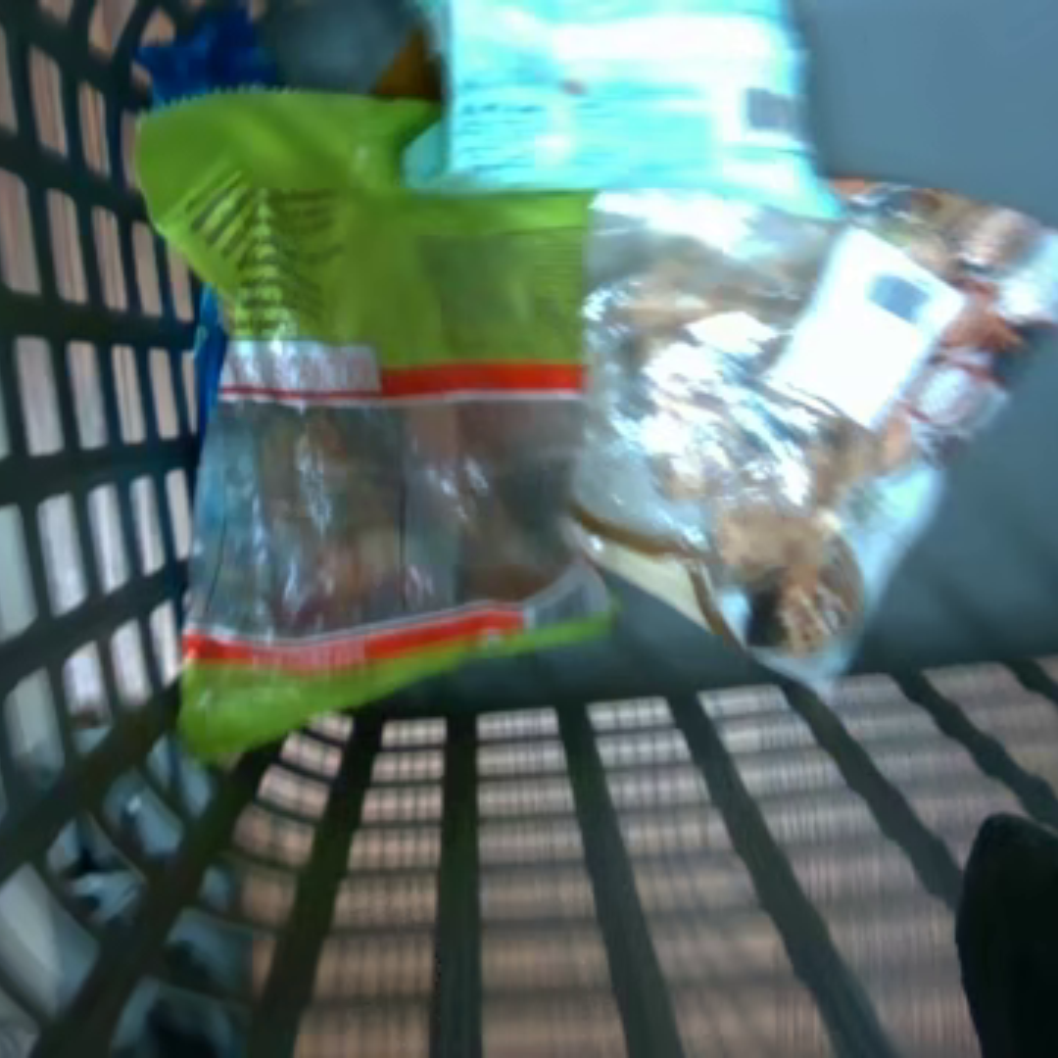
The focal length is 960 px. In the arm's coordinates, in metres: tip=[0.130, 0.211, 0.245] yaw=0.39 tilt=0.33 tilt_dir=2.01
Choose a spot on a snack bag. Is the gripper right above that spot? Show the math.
Snack bag: pixel (392, 568)
Going straight down, the gripper lands at: (451, 574)
Gap right in the image ≈ -0.016 m
Gap up in the image ≈ 0.002 m
Image right, in the arm's axes = (cos(yaw), sin(yaw)) = (cos(0.39), sin(0.39)) = (0.925, 0.380)
Image up, in the arm's axes = (-sin(yaw), cos(yaw)) = (-0.380, 0.925)
Move = gap right × image right + gap up × image up = -0.016 × (0.925, 0.380) + 0.002 × (-0.380, 0.925) = (-0.016, -0.004) m
Target = tip + move = (0.130, 0.211) + (-0.016, -0.004) = (0.114, 0.207) m
Distance to move = √((-0.016)² + (-0.004)²) = 0.016 m
Lined up (within 0.02 m)? 0.016 < 0.02, so yes
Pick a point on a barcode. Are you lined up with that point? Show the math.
Barcode: pixel (894, 295)
Going straight down, the gripper lands at: (451, 574)
Gap right in the image ≈ 0.133 m
Gap up in the image ≈ 0.082 m
Image right, in the arm's axes = (cos(yaw), sin(yaw)) = (cos(0.39), sin(0.39)) = (0.925, 0.380)
Image up, in the arm's axes = (-sin(yaw), cos(yaw)) = (-0.380, 0.925)
Move = gap right × image right + gap up × image up = 0.133 × (0.925, 0.380) + 0.082 × (-0.380, 0.925) = (0.092, 0.126) m
Target = tip + move = (0.130, 0.211) + (0.092, 0.126) = (0.222, 0.337) m
Distance to move = √(0.092² + 0.126²) = 0.156 m
Lined up (within 0.02 m)? 0.156 ≥ 0.02, so no
